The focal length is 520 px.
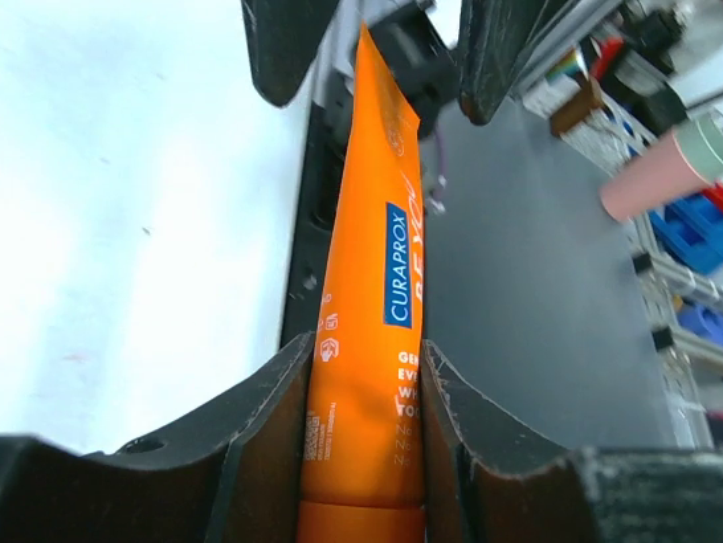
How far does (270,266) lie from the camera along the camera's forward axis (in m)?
0.415

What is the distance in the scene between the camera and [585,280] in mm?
648

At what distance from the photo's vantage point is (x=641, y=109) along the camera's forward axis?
1.413m

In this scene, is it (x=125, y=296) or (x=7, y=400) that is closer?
(x=7, y=400)

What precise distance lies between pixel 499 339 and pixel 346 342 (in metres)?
0.426

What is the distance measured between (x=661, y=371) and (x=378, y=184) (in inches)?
25.88

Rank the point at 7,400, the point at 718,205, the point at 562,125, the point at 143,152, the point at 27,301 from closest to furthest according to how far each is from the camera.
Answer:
the point at 7,400
the point at 27,301
the point at 143,152
the point at 562,125
the point at 718,205

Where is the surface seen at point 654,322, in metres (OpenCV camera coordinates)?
(0.402, 0.070, 0.691)

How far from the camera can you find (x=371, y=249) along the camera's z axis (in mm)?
129

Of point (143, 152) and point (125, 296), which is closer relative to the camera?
point (125, 296)

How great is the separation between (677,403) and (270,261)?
21.72 inches

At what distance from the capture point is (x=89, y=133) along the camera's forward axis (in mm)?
385

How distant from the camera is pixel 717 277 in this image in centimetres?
212.3

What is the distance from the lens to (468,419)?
8.6 cm

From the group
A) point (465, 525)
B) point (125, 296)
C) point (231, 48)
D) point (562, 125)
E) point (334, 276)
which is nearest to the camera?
point (465, 525)

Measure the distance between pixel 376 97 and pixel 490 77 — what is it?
4.0 cm

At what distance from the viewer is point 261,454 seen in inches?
2.69

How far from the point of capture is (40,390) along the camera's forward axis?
29.8cm

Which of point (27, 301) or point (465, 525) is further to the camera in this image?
point (27, 301)

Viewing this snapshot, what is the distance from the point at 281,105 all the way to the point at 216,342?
0.231 metres

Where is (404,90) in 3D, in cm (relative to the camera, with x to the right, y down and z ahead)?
(3.3, -13.6, 39.6)

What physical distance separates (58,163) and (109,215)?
0.048 metres

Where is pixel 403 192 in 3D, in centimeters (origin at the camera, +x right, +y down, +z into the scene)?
(1.1, -2.1, 14.2)
